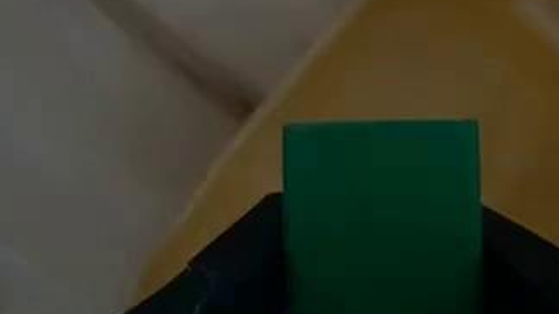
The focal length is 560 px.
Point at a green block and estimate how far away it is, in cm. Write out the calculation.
Pixel: (380, 178)
Edges: (285, 224), (480, 219)
Span in pixels = √((480 − 285)² + (224 − 219)²) = 195 px
Physical span ≈ 2.9 cm
Distance = focal length × physical span / span in pixels = 560 × 2.9 / 195 = 8.3 cm
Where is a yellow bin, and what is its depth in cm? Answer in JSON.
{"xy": [473, 42], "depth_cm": 19.7}
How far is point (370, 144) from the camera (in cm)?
8.3
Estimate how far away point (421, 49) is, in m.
0.200
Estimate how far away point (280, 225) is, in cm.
9.1
